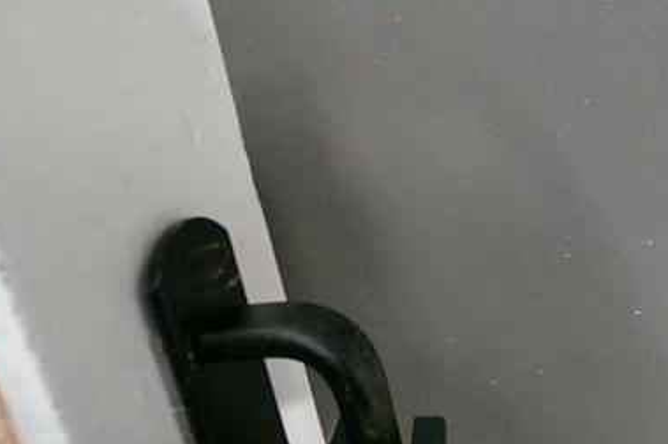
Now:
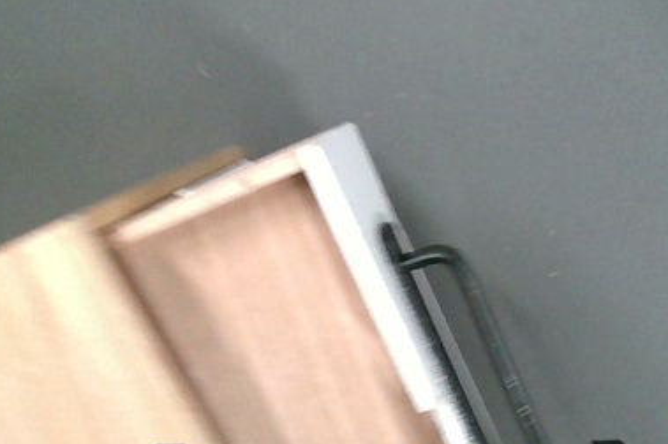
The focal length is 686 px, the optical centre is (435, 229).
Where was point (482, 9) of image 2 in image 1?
out of view
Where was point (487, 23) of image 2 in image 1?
out of view
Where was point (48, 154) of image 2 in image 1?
out of view
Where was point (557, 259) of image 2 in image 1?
[646, 284]
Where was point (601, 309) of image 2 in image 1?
out of view
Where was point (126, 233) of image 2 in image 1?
out of view
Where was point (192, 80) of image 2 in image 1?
out of view
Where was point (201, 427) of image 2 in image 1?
out of view
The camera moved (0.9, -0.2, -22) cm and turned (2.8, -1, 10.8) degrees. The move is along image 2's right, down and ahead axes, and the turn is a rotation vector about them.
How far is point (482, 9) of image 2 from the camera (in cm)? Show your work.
Same point in image 1: out of view, so can't triangulate
Estimated depth: about 46.6 cm
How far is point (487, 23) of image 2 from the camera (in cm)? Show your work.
Same point in image 1: out of view, so can't triangulate
Estimated depth: about 46.9 cm
